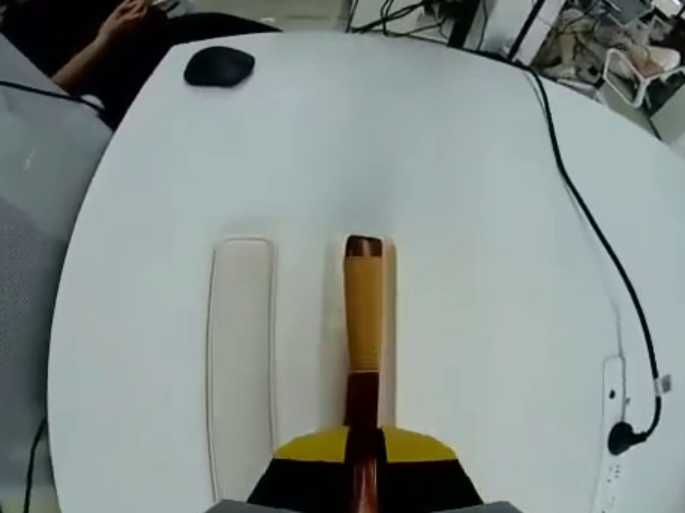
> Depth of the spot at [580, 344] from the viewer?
9.3 inches
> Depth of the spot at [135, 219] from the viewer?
10.4 inches
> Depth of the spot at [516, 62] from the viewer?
59.2 inches
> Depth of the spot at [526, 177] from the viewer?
12.0 inches
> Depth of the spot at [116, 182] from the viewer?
11.1 inches
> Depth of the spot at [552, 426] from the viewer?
8.2 inches
